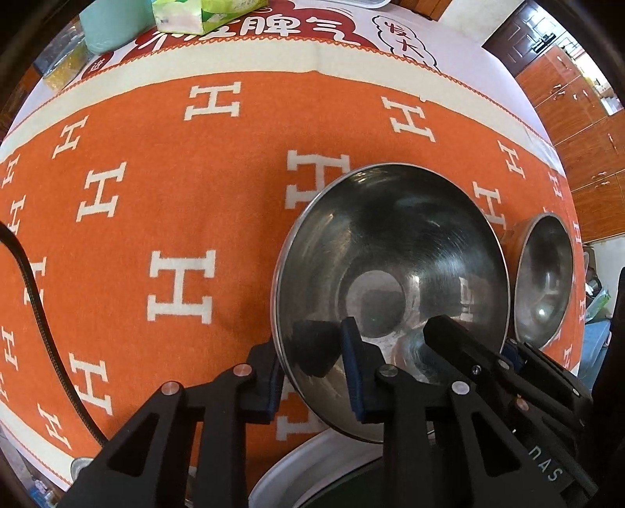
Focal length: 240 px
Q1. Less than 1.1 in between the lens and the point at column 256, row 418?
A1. nope

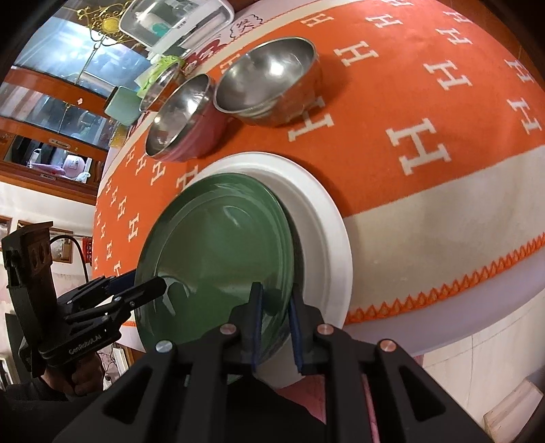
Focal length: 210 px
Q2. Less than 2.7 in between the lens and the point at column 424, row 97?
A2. nope

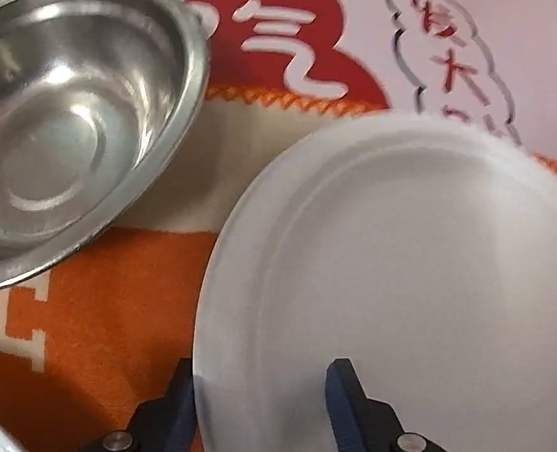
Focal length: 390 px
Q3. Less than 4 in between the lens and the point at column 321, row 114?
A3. nope

